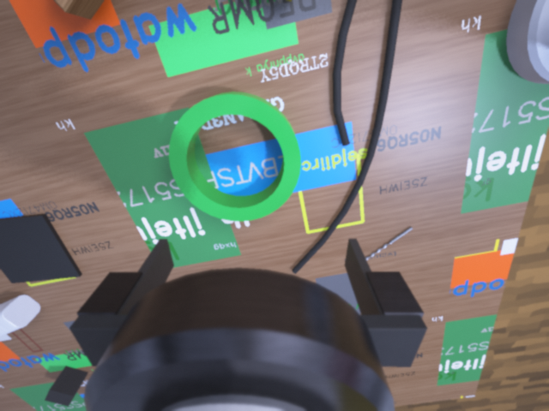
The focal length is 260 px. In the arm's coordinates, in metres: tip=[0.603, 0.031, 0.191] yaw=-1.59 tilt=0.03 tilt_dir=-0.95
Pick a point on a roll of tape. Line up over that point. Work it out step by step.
Roll of tape: pixel (208, 192)
Where the gripper would land: (263, 176)
Gap right in the image: about -0.047 m
Gap up in the image: about -0.008 m
Image right, in the arm's axes = (cos(yaw), sin(yaw)) = (cos(-1.59), sin(-1.59)) = (-0.019, -1.000)
Image up, in the arm's axes = (-sin(yaw), cos(yaw)) = (1.000, -0.019)
Move = gap right * image right + gap up * image up = -0.047 * (-0.019, -1.000) + (-0.008) * (1.000, -0.019) = (-0.007, 0.047) m
Goal = tip + move = (0.603, 0.031) + (-0.007, 0.047) = (0.596, 0.078) m
Length of the move = sqrt((-0.007)^2 + 0.047^2) = 0.048 m
Lined up to begin with (within 0.02 m)? 0.048 >= 0.02, so no
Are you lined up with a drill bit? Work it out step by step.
Drill bit: pixel (391, 241)
Where the gripper would land: (263, 176)
Gap right in the image: about 0.130 m
Gap up in the image: about -0.072 m
Image right, in the arm's axes = (cos(yaw), sin(yaw)) = (cos(-1.59), sin(-1.59)) = (-0.019, -1.000)
Image up, in the arm's axes = (-sin(yaw), cos(yaw)) = (1.000, -0.019)
Move = gap right * image right + gap up * image up = 0.130 * (-0.019, -1.000) + (-0.072) * (1.000, -0.019) = (-0.074, -0.129) m
Goal = tip + move = (0.603, 0.031) + (-0.074, -0.129) = (0.529, -0.098) m
Length of the move = sqrt((-0.074)^2 + (-0.129)^2) = 0.149 m
Lined up (within 0.02 m)? 0.149 >= 0.02, so no
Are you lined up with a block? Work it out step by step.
Block: pixel (66, 386)
Where the gripper would land: (263, 176)
Gap right in the image: about -0.270 m
Gap up in the image: about -0.287 m
Image right, in the arm's axes = (cos(yaw), sin(yaw)) = (cos(-1.59), sin(-1.59)) = (-0.019, -1.000)
Image up, in the arm's axes = (-sin(yaw), cos(yaw)) = (1.000, -0.019)
Move = gap right * image right + gap up * image up = -0.270 * (-0.019, -1.000) + (-0.287) * (1.000, -0.019) = (-0.282, 0.275) m
Goal = tip + move = (0.603, 0.031) + (-0.282, 0.275) = (0.321, 0.306) m
Length of the move = sqrt((-0.282)^2 + 0.275^2) = 0.394 m
Lined up (within 0.02 m)? 0.394 >= 0.02, so no
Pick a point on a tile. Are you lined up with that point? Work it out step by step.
Tile: pixel (33, 250)
Where the gripper would land: (263, 176)
Gap right in the image: about -0.235 m
Gap up in the image: about -0.076 m
Image right, in the arm's axes = (cos(yaw), sin(yaw)) = (cos(-1.59), sin(-1.59)) = (-0.019, -1.000)
Image up, in the arm's axes = (-sin(yaw), cos(yaw)) = (1.000, -0.019)
Move = gap right * image right + gap up * image up = -0.235 * (-0.019, -1.000) + (-0.076) * (1.000, -0.019) = (-0.072, 0.236) m
Goal = tip + move = (0.603, 0.031) + (-0.072, 0.236) = (0.531, 0.267) m
Length of the move = sqrt((-0.072)^2 + 0.236^2) = 0.247 m
Lined up (within 0.02 m)? 0.247 >= 0.02, so no
